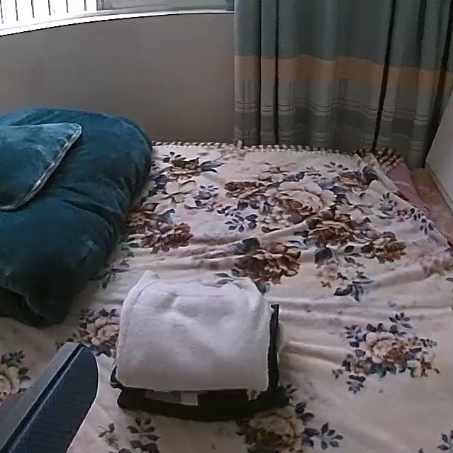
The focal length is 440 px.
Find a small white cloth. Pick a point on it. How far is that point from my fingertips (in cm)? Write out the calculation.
Where the fingertips would meet: at (282, 336), depth ≈ 12.9 cm
Small white cloth: at (196, 335), depth ≈ 80.2 cm
Forward = object depth - fingertip depth = 80.2 - 12.9 = 67.3 cm
Right of the fingertips ≈ -15.9 cm
Down from the fingertips ≈ 19.1 cm
Distance = sqrt(forward^2 + right^2 + down^2) = sqrt(67.3^2 + (-15.9)^2 + 19.1^2) = 71.7 cm
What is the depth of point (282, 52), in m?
1.608
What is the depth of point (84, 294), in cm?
99.7
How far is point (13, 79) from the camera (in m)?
1.718
